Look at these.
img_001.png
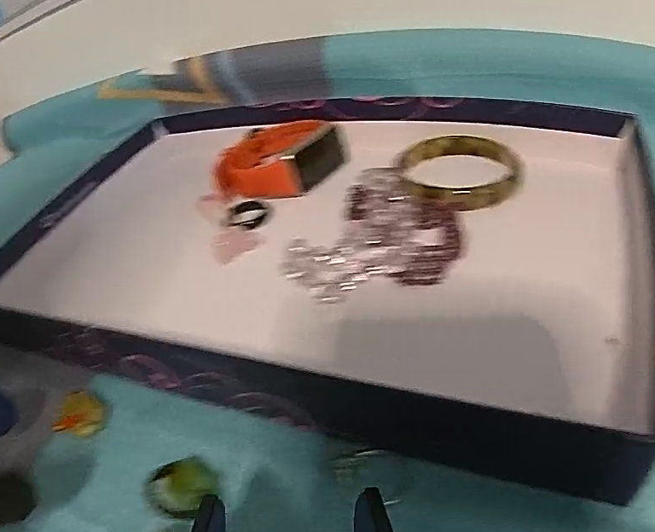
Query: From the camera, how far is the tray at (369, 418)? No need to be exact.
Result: 131 mm
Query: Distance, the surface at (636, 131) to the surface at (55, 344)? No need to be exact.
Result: 272 mm
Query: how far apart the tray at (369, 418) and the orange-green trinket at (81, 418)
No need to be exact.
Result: 107 mm
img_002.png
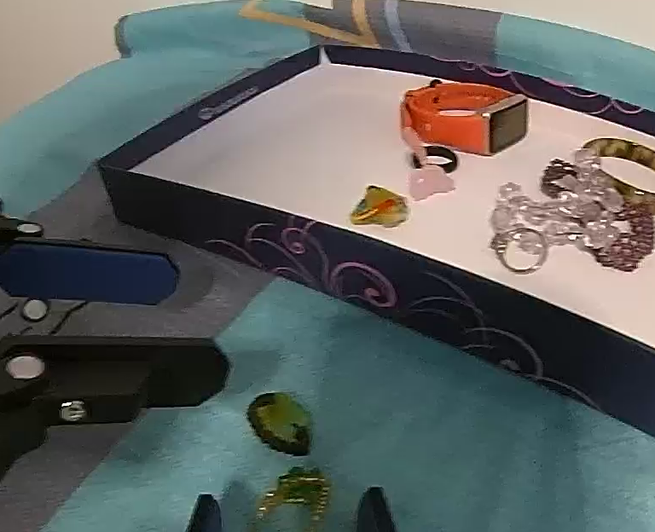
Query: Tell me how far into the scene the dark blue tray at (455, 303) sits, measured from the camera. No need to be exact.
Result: 147 mm
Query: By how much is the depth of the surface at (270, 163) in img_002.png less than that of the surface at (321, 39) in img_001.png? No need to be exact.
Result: 103 mm
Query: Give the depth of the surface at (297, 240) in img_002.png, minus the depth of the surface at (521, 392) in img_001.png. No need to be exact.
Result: 26 mm
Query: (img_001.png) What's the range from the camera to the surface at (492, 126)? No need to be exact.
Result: 253 mm
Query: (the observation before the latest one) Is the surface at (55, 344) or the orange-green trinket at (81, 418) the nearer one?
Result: The orange-green trinket at (81, 418)
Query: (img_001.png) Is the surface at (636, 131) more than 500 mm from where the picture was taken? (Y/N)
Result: N
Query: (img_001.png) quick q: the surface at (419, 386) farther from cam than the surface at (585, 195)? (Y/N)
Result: N
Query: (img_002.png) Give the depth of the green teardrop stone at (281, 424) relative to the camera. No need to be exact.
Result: 135 mm
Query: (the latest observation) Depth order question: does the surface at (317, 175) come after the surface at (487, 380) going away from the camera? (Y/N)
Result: Y
